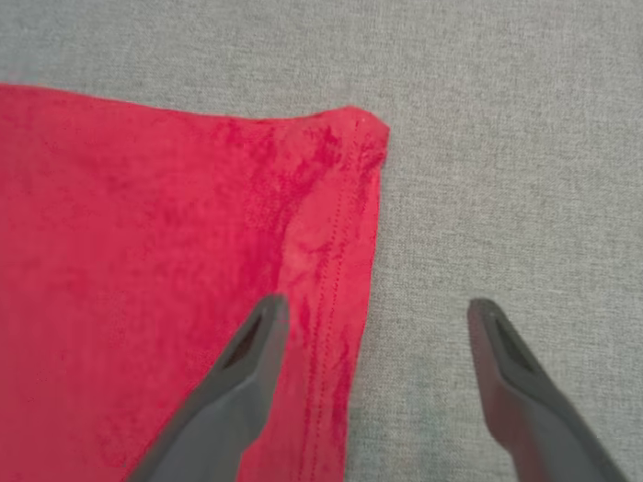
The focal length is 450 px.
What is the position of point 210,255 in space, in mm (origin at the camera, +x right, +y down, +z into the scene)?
(-46, 6, 192)

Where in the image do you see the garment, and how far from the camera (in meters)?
(4, 286), 0.197 meters

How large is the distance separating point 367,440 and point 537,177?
136 millimetres

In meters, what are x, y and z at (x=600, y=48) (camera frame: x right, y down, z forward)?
(0.140, -0.098, 0.220)

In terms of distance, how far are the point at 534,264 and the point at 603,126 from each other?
8.0cm

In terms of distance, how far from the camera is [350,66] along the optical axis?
0.221 metres

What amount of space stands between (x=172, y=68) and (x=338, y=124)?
8.9 centimetres

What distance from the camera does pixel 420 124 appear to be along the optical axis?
0.208 meters

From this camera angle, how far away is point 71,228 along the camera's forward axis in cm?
20.2

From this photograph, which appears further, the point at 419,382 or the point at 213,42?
the point at 213,42

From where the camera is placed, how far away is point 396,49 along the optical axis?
0.731 feet

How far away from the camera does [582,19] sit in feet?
0.743

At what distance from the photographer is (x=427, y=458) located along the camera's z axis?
6.59 inches

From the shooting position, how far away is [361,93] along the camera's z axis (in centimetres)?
21.5

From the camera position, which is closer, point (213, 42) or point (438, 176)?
point (438, 176)

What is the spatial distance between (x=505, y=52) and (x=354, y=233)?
12.4 centimetres

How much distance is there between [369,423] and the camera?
17.2cm

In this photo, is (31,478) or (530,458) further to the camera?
(31,478)
